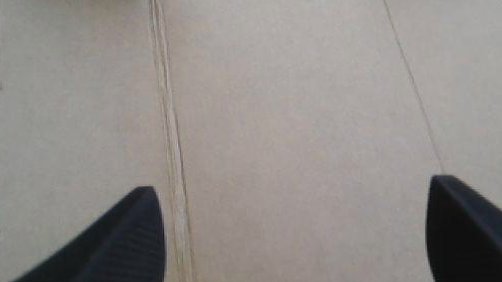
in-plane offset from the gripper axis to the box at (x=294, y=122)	right by 0.3 cm, then down by 7.6 cm
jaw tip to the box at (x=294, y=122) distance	23.0 cm
